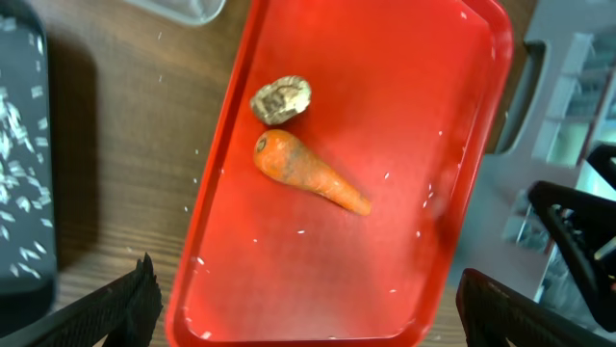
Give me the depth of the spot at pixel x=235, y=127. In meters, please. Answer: 0.246 meters
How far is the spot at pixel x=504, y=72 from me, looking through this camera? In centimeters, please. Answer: 36.0 centimeters
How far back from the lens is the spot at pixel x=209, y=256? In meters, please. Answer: 0.253 meters
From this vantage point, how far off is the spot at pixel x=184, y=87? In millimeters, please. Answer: 227 millimeters
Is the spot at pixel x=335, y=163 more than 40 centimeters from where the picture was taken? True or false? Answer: false
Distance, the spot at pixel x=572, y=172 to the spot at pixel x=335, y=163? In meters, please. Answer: 0.237 meters
